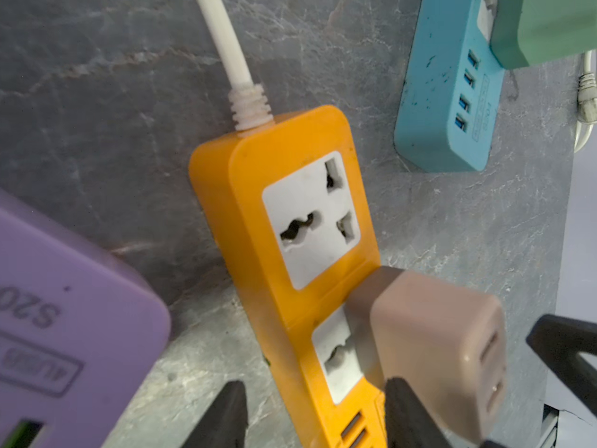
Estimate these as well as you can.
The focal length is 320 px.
Sweeping your eyes across from the right edge, would the beige plug be seen before or after the midpoint?
=> Before.
To push the beige plug off the nearer of the photo's left and right edges, which side of it do I poke, right or left?
=> Left.
